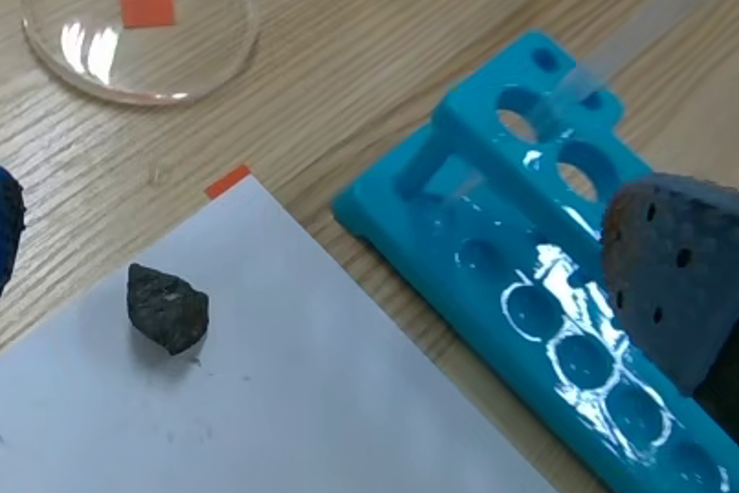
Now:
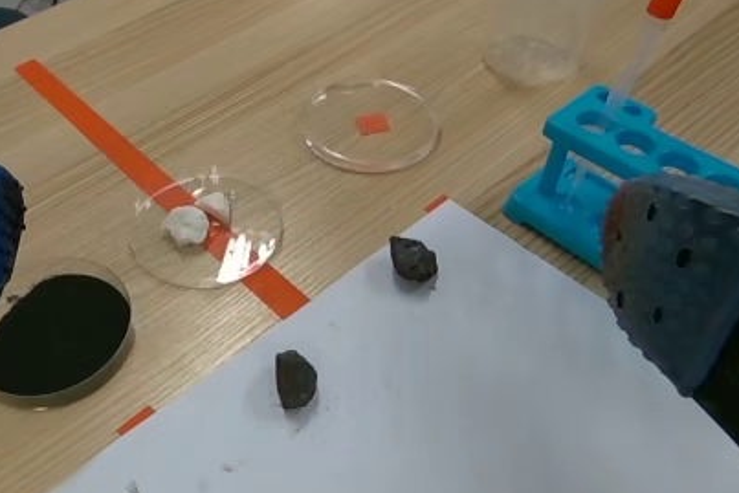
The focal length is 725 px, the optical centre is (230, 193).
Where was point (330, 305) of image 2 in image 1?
[4, 389]
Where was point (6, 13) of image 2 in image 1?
out of view
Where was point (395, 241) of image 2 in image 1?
[137, 277]
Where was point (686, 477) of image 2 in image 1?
out of view
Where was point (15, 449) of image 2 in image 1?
out of view
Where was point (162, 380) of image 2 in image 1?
out of view
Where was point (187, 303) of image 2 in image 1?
out of view
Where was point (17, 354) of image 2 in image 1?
out of view
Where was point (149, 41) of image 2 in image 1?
out of view
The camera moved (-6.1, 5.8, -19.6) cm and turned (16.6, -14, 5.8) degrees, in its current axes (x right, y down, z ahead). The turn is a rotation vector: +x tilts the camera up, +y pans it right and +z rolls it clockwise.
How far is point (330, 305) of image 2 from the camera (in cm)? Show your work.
Same point in image 1: (4, 389)
Lens distortion: small
Without the rotation = (4, 389) rotated by (-16.6, 14, -5.8) degrees = (205, 642)
Disparity in y = 642 - 305 = 337 px
Pixels from centre = 642 - 193 = 449 px
Depth = (focal length · move down - pixels from centre · move ahead) / disparity = (725 · 5.8 - 449 · (-19.6)) / 337 = (4205 - (-8800.4)) / 337 = 13005.4 / 337 = 38.6 cm
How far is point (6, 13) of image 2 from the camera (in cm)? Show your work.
Same point in image 1: out of view, so can't triangulate
Depth ≈ 121.9 cm
